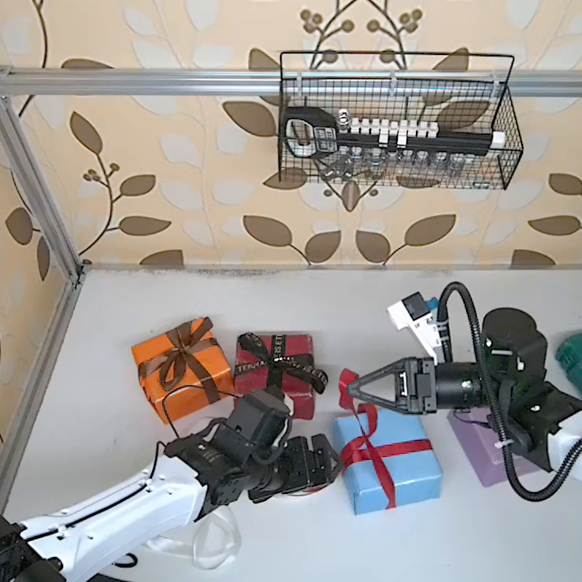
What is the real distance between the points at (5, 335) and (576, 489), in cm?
92.7
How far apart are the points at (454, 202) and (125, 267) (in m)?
0.696
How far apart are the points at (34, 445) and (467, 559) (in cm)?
72.4
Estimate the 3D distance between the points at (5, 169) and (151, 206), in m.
0.259
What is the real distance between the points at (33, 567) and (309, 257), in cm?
90.3
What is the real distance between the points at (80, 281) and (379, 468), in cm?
78.2
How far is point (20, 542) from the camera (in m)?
0.456
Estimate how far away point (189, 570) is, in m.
0.845
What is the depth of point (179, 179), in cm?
109.5
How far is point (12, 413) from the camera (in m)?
1.070
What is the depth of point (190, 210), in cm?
114.9
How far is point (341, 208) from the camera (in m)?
1.148
